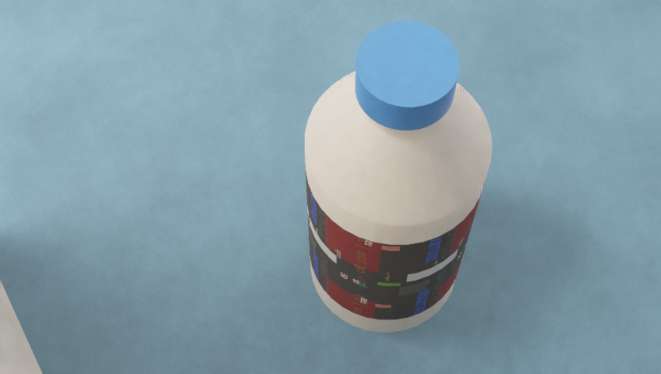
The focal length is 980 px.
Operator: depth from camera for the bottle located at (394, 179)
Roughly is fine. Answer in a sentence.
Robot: Its depth is about 30 centimetres.
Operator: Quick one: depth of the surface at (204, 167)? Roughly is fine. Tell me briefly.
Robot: About 43 centimetres from the camera.
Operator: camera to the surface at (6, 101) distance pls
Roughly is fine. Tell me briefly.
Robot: About 45 centimetres from the camera.
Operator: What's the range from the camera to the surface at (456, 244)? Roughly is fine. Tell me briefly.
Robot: 34 centimetres from the camera.
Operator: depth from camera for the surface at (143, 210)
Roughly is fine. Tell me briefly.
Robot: 42 centimetres or so.
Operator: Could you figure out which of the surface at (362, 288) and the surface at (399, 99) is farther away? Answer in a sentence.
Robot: My answer is the surface at (362, 288).
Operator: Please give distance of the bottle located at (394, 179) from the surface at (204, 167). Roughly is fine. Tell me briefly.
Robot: Approximately 15 centimetres.
